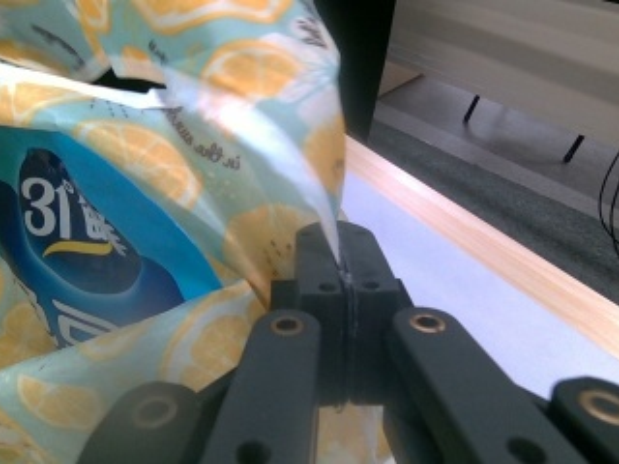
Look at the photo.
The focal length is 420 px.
(1) Point to the blue packet, then give the depth in millimetres. If something is missing from the image, reply "n/a".
Solution: <66, 252>, 163 mm
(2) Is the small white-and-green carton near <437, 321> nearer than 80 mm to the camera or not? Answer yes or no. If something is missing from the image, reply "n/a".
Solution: n/a
